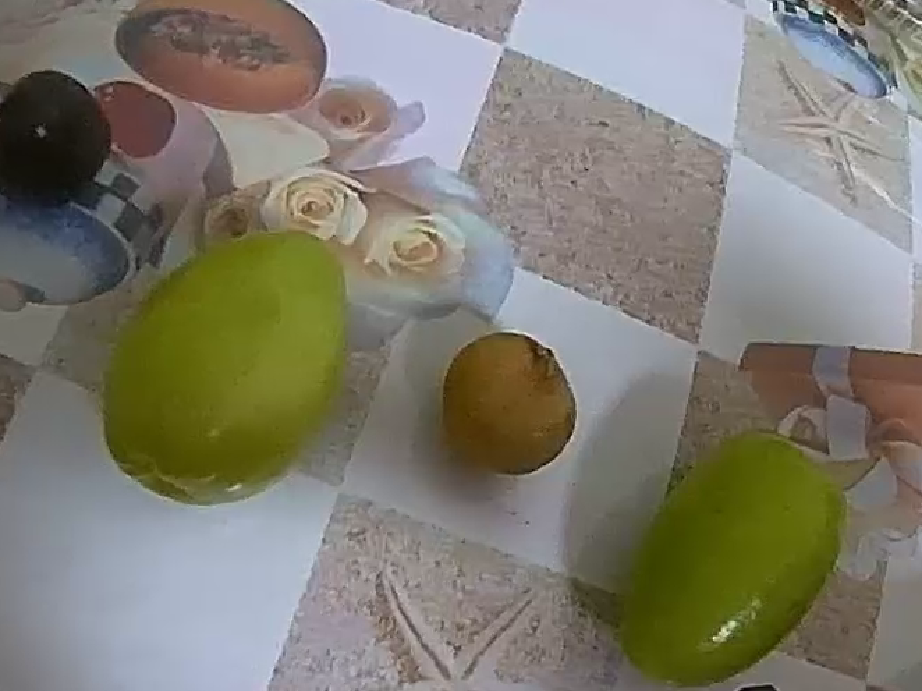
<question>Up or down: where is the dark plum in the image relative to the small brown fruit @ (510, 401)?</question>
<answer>Up.</answer>
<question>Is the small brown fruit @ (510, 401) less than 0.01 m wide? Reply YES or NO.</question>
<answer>NO.</answer>
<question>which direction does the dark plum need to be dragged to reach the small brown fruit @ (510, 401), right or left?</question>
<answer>Right.</answer>
